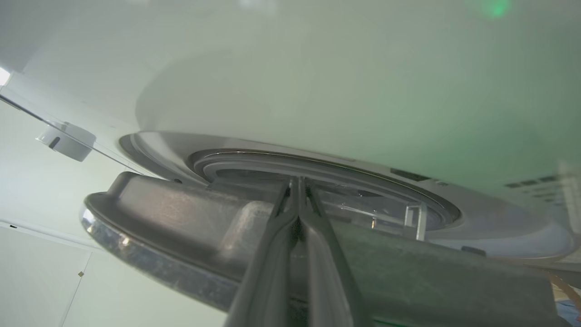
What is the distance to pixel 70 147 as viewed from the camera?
0.216 metres
